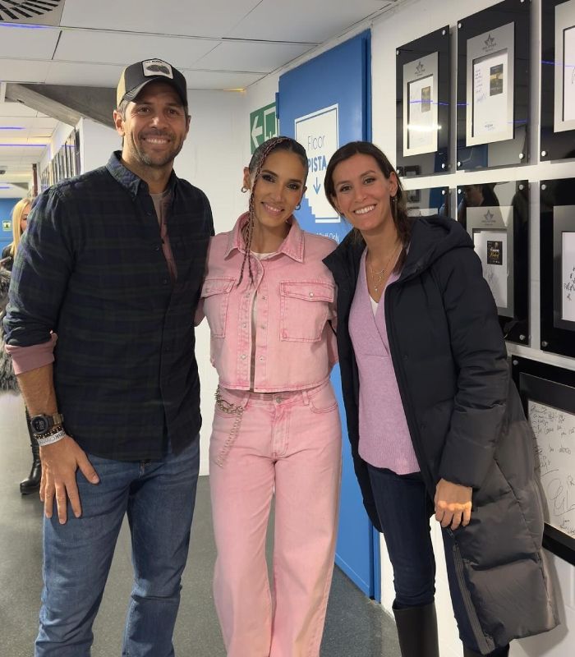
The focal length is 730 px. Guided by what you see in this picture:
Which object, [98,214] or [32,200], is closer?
[98,214]

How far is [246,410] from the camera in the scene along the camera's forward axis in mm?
1997

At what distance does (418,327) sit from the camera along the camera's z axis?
1797 mm

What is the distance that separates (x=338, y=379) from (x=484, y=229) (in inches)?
53.8

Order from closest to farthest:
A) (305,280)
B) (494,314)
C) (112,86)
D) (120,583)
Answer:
(494,314)
(305,280)
(120,583)
(112,86)

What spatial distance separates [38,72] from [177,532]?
266 centimetres

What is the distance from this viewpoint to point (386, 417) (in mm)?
1927

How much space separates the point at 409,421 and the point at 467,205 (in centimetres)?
71

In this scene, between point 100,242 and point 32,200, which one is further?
point 32,200

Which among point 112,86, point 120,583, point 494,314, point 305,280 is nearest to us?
point 494,314

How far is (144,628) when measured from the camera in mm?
2057

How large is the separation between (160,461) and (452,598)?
2.75 feet

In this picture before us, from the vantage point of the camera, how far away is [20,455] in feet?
16.3

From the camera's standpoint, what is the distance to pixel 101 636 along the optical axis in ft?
8.98

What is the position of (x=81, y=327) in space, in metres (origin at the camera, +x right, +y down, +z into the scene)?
(-0.52, 0.00, 1.84)

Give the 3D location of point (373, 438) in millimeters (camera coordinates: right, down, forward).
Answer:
(233, 298, 1976)

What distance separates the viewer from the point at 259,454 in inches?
78.9

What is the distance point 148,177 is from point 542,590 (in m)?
1.44

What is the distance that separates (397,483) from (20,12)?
2060 mm

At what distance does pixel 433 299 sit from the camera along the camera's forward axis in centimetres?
179

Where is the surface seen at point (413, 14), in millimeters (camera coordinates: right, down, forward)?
(415, -1033, 2393)

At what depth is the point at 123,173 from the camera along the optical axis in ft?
6.25

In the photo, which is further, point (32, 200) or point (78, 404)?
point (32, 200)
